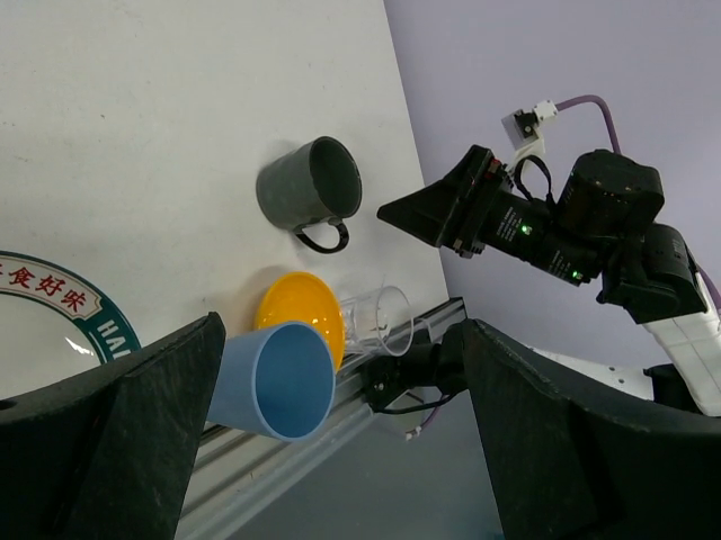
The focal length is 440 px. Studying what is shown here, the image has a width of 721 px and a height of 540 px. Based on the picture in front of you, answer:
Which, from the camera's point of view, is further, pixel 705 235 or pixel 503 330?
pixel 503 330

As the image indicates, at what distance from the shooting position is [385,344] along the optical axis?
56.0 cm

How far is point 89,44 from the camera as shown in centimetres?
36.7

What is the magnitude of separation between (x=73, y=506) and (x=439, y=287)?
79.3 cm

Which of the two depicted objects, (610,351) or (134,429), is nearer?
(134,429)

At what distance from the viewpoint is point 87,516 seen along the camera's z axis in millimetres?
79

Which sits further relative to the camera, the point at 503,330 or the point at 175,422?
the point at 503,330

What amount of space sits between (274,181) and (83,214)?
7.48 inches

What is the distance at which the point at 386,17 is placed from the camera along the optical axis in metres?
0.841

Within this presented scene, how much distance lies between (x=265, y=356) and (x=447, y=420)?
509 mm

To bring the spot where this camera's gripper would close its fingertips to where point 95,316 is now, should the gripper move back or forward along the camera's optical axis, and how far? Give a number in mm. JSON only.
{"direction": "forward", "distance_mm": 173}

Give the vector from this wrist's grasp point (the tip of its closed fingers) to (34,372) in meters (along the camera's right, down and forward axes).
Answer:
(-0.214, 0.050, 0.146)

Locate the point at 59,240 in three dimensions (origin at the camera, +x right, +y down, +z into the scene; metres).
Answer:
(-0.224, -0.025, 0.326)

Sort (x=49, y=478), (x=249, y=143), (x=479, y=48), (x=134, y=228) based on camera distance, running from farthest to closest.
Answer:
(x=479, y=48), (x=249, y=143), (x=134, y=228), (x=49, y=478)

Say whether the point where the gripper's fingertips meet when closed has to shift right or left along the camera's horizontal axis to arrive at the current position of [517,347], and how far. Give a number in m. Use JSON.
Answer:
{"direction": "right", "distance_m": 0.047}

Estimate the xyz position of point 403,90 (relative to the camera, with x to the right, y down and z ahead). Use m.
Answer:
(0.092, -0.375, 0.903)

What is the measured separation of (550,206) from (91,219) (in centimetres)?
38.7

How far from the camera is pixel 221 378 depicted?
1.033ft

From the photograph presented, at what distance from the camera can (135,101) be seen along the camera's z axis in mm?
393

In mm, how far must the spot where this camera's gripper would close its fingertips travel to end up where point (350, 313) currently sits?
396

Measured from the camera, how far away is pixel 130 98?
390 millimetres

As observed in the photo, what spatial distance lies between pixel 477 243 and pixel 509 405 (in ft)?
1.132

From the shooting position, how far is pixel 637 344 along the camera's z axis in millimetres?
749

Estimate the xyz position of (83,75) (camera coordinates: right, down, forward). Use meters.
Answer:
(-0.227, -0.163, 0.360)

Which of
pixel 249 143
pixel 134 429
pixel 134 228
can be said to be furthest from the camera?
pixel 249 143

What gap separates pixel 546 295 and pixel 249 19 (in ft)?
2.169

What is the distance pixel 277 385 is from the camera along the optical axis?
366mm
